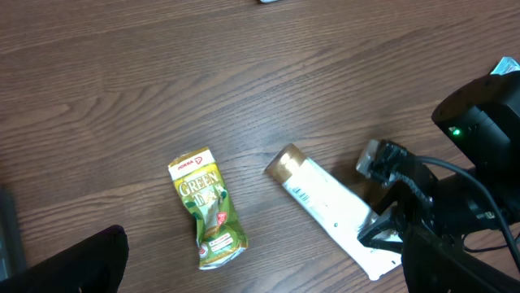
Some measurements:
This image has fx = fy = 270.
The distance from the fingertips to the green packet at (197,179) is 21.9 centimeters.
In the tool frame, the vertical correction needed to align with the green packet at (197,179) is 9.3 centimeters down.
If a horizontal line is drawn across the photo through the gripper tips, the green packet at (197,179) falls above it.
